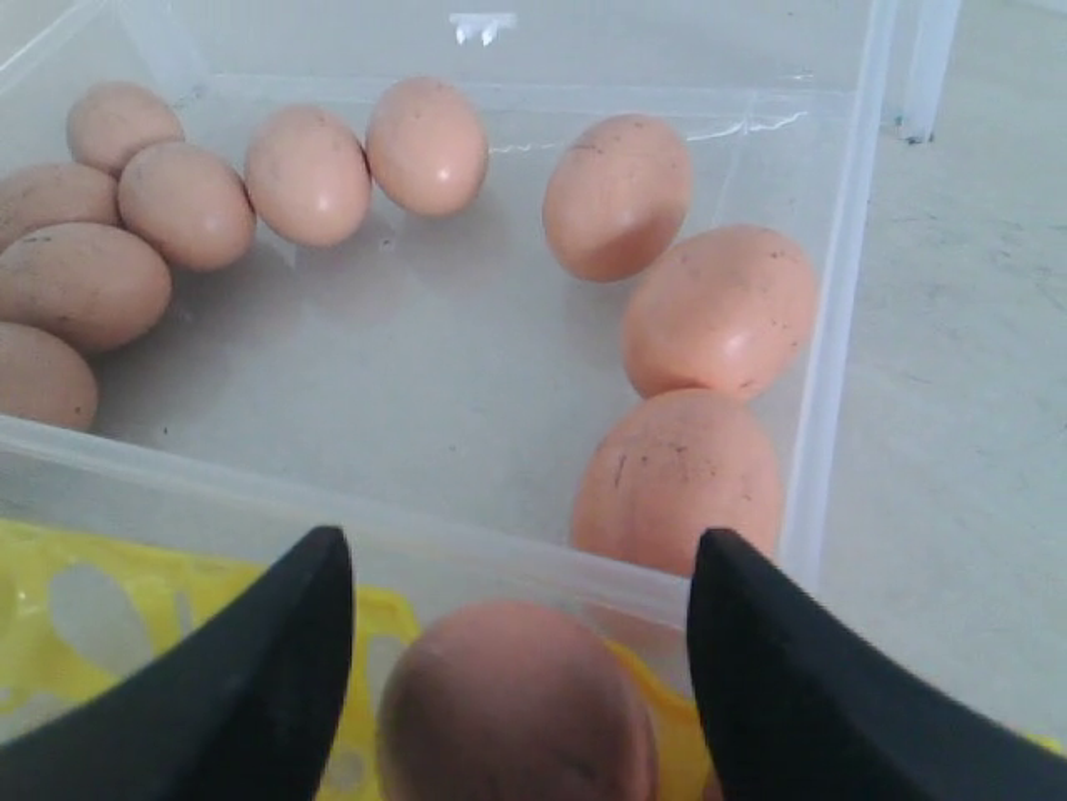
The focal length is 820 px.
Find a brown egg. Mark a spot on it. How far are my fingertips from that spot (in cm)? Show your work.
Where the fingertips would meet: pixel (527, 585), depth ≈ 12.0 cm
Brown egg: pixel (517, 710), depth ≈ 11.3 cm
Forward = object depth − fingertip depth = 11.3 − 12.0 = -0.7 cm
Right of the fingertips ≈ -0.1 cm
Down from the fingertips ≈ 1.5 cm
Distance = √(forward² + right² + down²) = √((-0.7)² + (-0.1)² + 1.5²) = 1.7 cm
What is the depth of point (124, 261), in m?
0.261
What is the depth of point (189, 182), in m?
0.276
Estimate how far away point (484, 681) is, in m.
0.117
